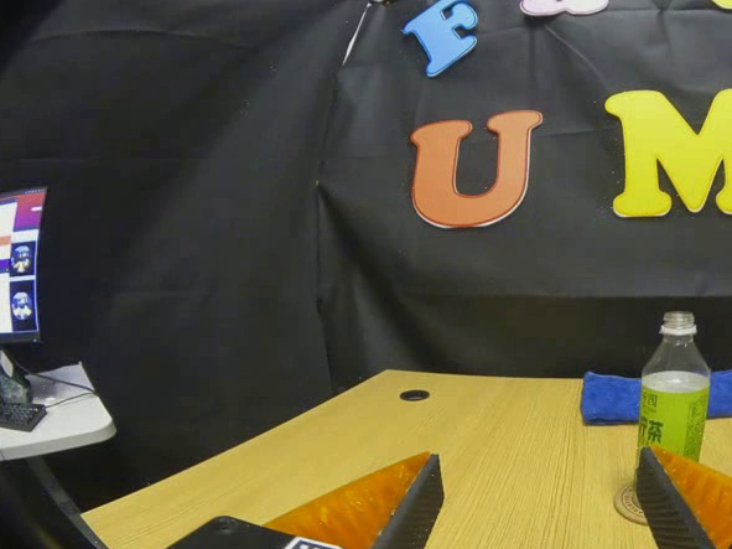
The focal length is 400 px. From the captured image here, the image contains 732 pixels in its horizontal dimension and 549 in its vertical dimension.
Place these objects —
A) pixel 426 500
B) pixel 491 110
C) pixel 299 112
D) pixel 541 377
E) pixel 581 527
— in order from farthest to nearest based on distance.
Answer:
pixel 299 112 → pixel 491 110 → pixel 541 377 → pixel 581 527 → pixel 426 500

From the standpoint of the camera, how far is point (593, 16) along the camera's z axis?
0.622 meters

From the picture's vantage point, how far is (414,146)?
854mm

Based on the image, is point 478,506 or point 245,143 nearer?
point 478,506

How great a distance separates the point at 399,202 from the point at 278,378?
49.9 centimetres

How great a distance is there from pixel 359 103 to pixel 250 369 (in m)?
0.742

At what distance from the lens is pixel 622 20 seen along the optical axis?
0.574m

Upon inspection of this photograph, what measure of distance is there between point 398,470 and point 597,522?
0.235 m

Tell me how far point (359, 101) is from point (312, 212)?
13.50 inches

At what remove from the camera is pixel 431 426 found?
49.2 cm

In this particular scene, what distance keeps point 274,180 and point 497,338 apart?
2.053 feet

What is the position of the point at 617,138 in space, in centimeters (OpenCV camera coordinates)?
(42.2, -29.5, 56.8)

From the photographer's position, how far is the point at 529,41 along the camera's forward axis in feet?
2.378

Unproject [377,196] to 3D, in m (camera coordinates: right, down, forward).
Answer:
(0.017, -0.191, 0.862)

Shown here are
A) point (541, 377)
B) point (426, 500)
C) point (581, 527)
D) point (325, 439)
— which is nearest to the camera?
point (426, 500)

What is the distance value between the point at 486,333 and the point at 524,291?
0.397ft

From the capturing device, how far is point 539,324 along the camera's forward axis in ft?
2.086

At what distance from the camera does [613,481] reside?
0.898 feet

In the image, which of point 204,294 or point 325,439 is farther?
point 204,294

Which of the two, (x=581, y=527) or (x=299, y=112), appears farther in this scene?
(x=299, y=112)

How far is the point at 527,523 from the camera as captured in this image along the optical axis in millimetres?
248

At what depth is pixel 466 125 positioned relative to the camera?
77.6cm

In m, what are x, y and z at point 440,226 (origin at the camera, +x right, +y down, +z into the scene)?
(0.144, -0.108, 0.770)
